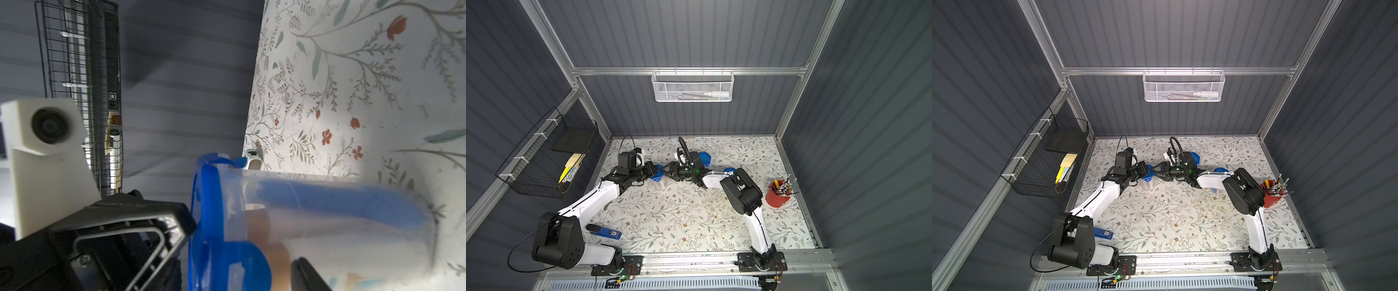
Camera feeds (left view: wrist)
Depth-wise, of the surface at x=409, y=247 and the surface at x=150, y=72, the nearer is the surface at x=409, y=247.
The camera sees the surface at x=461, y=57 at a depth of 0.119 m.
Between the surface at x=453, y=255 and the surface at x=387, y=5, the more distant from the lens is the surface at x=387, y=5.
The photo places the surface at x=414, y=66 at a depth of 0.144 m.
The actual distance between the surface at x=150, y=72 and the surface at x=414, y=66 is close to 0.486 m.
